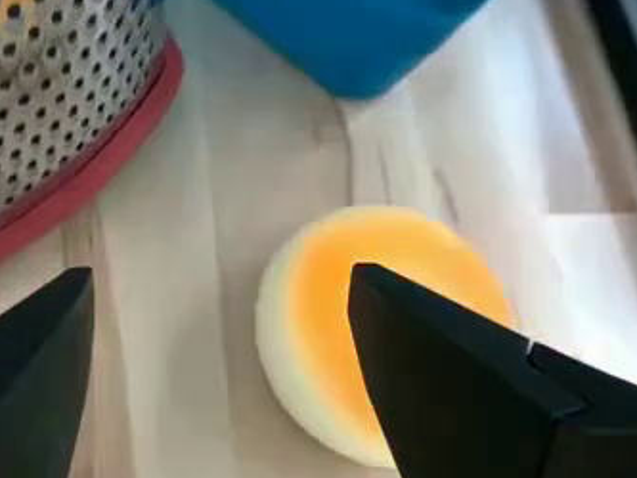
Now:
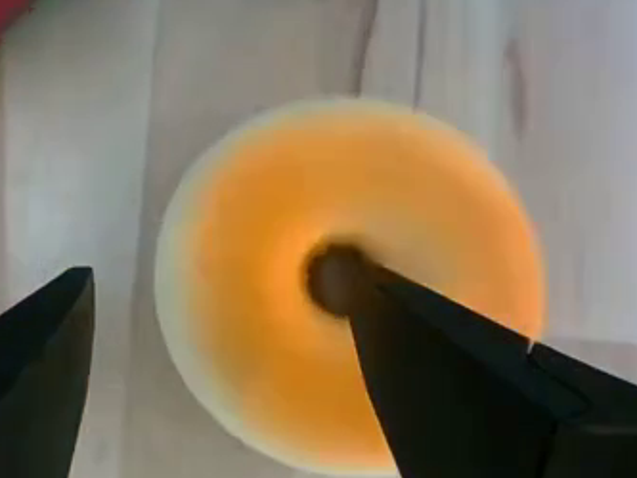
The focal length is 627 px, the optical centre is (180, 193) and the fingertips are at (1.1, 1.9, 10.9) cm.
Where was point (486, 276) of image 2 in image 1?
[475, 300]
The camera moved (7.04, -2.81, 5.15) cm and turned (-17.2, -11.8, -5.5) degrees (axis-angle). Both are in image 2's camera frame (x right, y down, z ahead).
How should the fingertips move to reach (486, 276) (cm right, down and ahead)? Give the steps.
In image 1: (475, 300)
Lens distortion: small
Corrected for the turn = (475, 300) rotated by (17.2, 11.8, 5.5) degrees = (643, 149)
Parallax in x = 643 − 486 = 157 px
Pixels from centre = 643 − 180 = 463 px
Depth = (focal length × move right − pixels from centre × move ahead) ÷ parallax = (627 × 7.04 − 463 × 5.15) ÷ 157 = (4414.08 − 2384.45) ÷ 157 = 2029.63 ÷ 157 = 12.9 cm
Right of the camera = (x − centre x) × depth ÷ focal length = (486 − 180) × 12.9 ÷ 627 = 6.3 cm
Down from the camera = (y − centre y) × depth ÷ focal length = (276 − 193) × 12.9 ÷ 627 = 1.7 cm
Offset = (right, down, depth) − fingertips = (6.3, 1.7, 12.9) − (1.1, 1.9, 10.9) = (5.2, -0.2, 2.0) cm
Is that point where the fingertips would close? no
